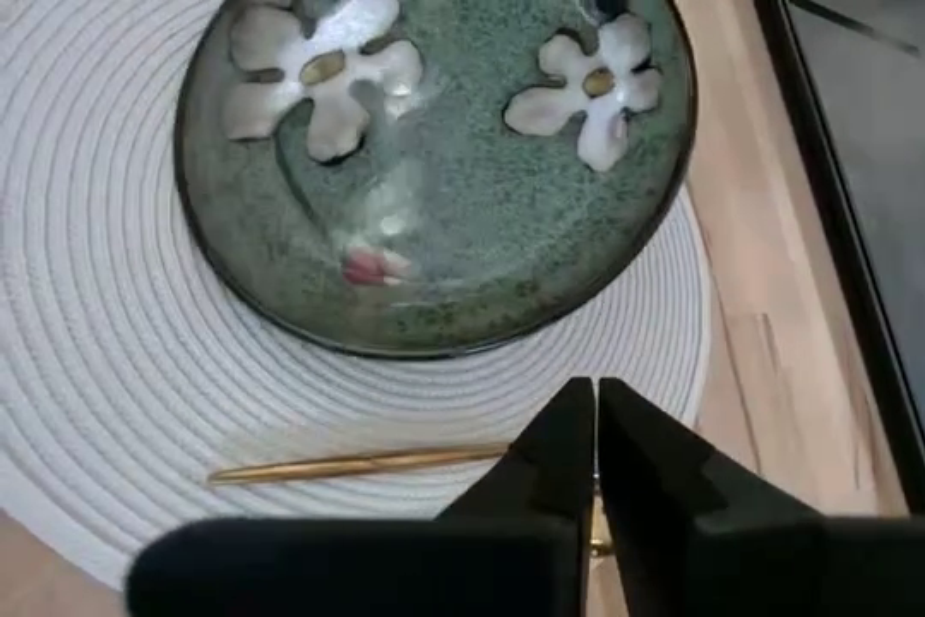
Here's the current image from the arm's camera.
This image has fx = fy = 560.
- TCP advance needed to reach the round white woven placemat at pixel 161,391: 8.4 cm
- Up/down to aim the jaws at the gold-coloured utensil at pixel 413,460 (camera frame): down
- gripper lateral delta to the round white woven placemat at pixel 161,391: 15.3 cm left
- the gold-coloured utensil at pixel 413,460 left/right of gripper: left
- TCP to the gold-coloured utensil at pixel 413,460 along tool axis: 10.7 cm
